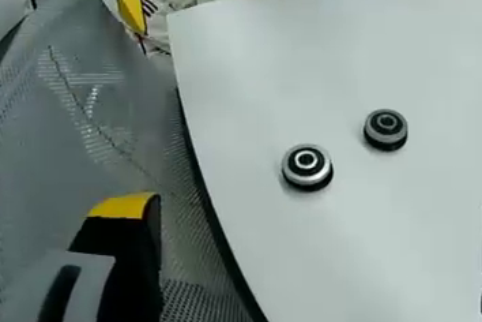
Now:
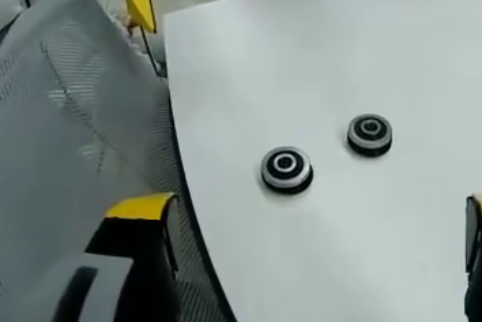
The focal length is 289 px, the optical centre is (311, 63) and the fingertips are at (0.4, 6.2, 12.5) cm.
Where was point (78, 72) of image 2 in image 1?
[88, 76]
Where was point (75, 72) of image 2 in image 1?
[85, 76]
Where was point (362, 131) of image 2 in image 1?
[379, 126]
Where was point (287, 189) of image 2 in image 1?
[309, 186]
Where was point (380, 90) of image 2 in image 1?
[390, 86]
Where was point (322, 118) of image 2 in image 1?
[333, 115]
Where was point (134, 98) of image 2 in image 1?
[144, 101]
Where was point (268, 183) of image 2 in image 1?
[290, 180]
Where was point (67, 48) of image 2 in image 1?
[76, 50]
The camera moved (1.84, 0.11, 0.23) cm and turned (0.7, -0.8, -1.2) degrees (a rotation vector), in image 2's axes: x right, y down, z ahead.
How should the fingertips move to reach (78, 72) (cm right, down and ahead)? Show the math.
In image 1: (88, 76)
Lens distortion: too large to triangulate
Depth by eye ≈ 20.7 cm
Right of the camera ≈ -22.1 cm
Down from the camera ≈ 0.9 cm
From the fingertips = (right, down, depth) − fingertips = (-22.1, 0.9, 20.7) − (0.4, 6.2, 12.5) = (-22.5, -5.3, 8.2) cm
If I closed now, would that point be between the fingertips? no
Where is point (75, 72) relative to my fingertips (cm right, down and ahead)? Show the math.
In image 1: (85, 76)
Lens distortion: too large to triangulate
Depth by eye ≈ 20.3 cm
Right of the camera ≈ -22.1 cm
Down from the camera ≈ 0.9 cm
From the fingertips = (right, down, depth) − fingertips = (-22.1, 0.9, 20.3) − (0.4, 6.2, 12.5) = (-22.5, -5.3, 7.8) cm
If I closed now, would that point be between the fingertips? no
